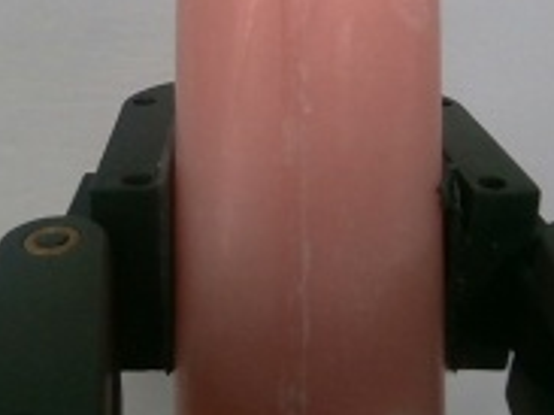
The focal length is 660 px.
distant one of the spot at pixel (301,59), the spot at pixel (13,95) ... The spot at pixel (13,95)
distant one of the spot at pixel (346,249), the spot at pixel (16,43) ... The spot at pixel (16,43)
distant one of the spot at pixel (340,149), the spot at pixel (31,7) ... The spot at pixel (31,7)
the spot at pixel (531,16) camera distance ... 155 mm
